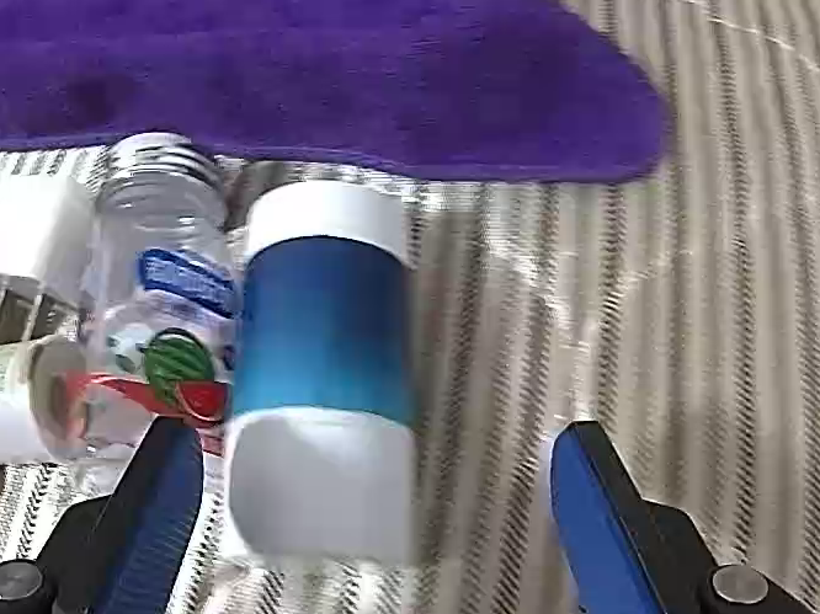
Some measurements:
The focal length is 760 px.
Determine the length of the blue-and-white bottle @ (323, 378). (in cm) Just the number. 7.4
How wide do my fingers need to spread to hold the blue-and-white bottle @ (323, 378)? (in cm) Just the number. 3.4
